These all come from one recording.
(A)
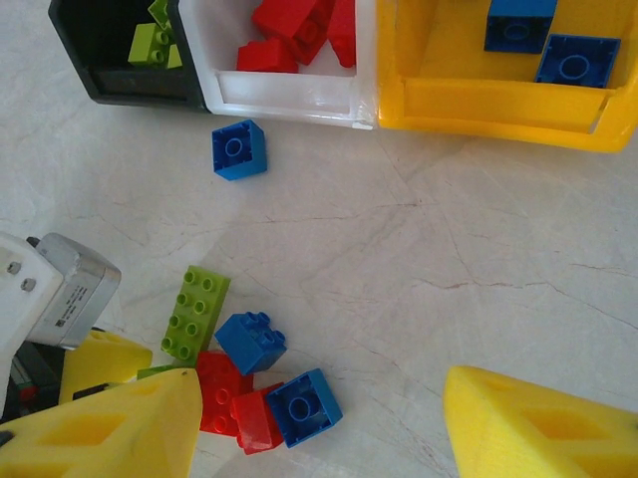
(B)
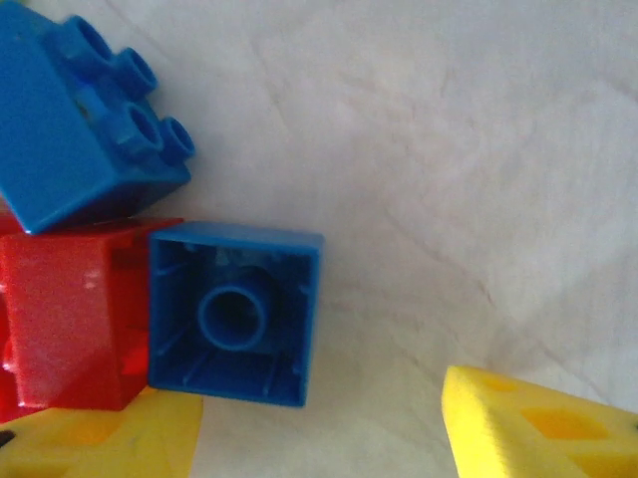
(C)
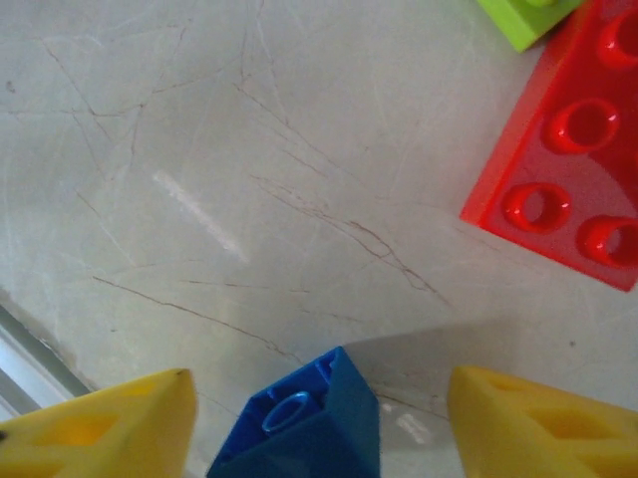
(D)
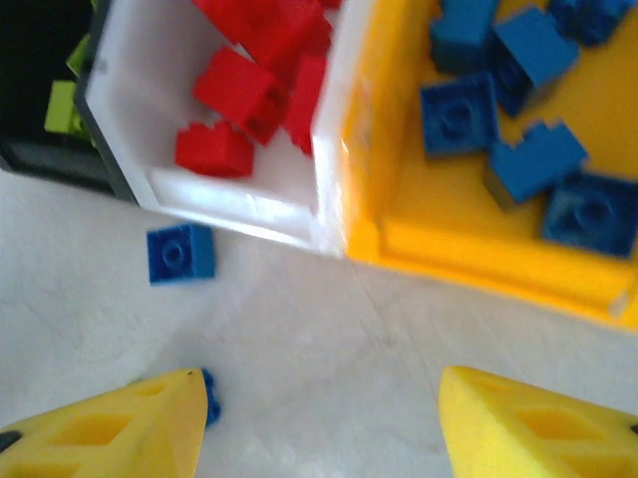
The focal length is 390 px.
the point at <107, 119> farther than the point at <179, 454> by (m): 0.101
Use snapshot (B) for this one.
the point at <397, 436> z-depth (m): 0.099
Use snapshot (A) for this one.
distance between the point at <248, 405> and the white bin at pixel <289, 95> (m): 0.185
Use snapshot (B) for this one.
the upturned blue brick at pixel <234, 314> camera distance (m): 0.085
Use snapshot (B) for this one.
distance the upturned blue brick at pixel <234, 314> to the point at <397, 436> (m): 0.053
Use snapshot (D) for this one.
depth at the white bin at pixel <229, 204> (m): 0.190
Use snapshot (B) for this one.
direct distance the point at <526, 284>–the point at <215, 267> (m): 0.072
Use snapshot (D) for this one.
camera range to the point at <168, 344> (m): 0.241
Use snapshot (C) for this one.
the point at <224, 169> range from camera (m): 0.103
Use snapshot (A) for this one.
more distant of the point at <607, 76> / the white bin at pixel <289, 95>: white bin at pixel <289, 95>
